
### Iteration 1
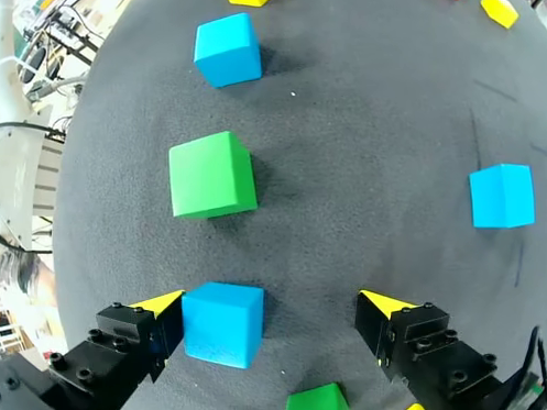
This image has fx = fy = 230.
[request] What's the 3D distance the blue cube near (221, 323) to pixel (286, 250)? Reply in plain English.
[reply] About 4.6 cm, straight-line.
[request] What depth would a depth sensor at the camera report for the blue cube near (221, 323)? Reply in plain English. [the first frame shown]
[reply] Around 7.9 cm.
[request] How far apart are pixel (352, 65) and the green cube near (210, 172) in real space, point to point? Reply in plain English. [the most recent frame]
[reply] It comes to 10.0 cm.

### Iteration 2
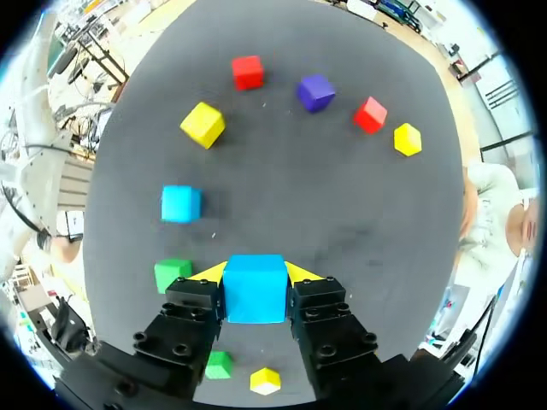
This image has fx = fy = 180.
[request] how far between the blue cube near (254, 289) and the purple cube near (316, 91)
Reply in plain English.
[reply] It's about 18.7 cm.
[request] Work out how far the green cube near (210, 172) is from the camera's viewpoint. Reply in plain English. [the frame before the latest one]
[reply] About 8.6 cm.
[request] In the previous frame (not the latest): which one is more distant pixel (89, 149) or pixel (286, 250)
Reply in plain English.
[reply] Pixel (89, 149) sits farther back.
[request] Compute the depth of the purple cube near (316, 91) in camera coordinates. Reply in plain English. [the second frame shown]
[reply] I'd estimate 16.0 cm.
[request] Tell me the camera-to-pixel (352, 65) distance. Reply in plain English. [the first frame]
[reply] 11.0 cm.
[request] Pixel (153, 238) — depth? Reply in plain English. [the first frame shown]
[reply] Approximately 12.2 cm.
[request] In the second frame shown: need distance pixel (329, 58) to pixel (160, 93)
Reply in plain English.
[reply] Approximately 24.8 cm.
